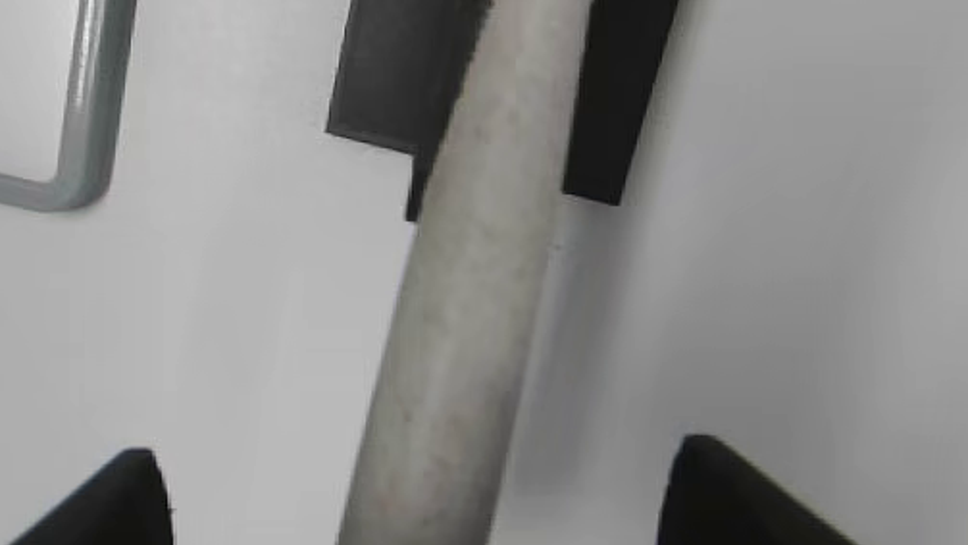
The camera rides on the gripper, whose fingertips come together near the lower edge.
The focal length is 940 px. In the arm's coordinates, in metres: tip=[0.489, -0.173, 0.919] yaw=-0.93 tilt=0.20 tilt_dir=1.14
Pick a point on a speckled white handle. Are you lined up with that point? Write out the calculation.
Speckled white handle: pixel (462, 363)
Spot straight below the gripper: (417, 522)
Error right in the image ≈ 0.006 m
Error up in the image ≈ 0.024 m
Image right, in the arm's axes = (cos(yaw), sin(yaw)) = (cos(-0.93), sin(-0.93)) = (0.598, -0.802)
Image up, in the arm's axes = (-sin(yaw), cos(yaw)) = (0.802, 0.598)
Move = error right × image right + error up × image up = 0.006 × (0.598, -0.802) + 0.024 × (0.802, 0.598) = (0.023, 0.010) m
Goal = tip + move = (0.489, -0.173) + (0.023, 0.010) = (0.512, -0.163) m
Length of the move = √(0.023² + 0.010²) = 0.025 m
Lined up (within 0.02 m)? 0.025 ≥ 0.02, so no
